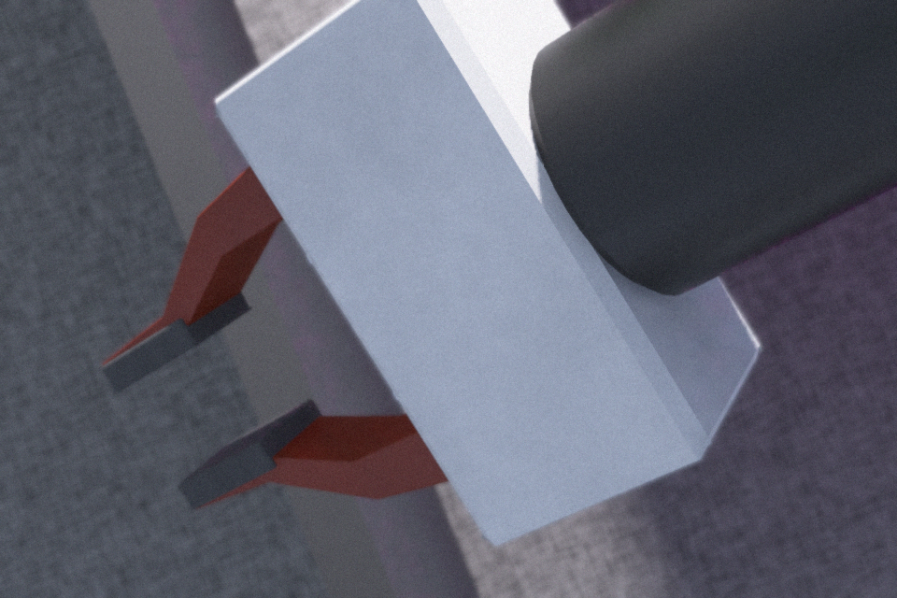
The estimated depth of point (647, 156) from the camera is 25.6 cm.
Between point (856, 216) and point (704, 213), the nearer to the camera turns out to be point (704, 213).
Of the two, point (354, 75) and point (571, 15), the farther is point (571, 15).
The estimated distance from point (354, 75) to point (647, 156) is 6.0 cm.
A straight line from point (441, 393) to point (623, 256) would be 5.0 cm long.
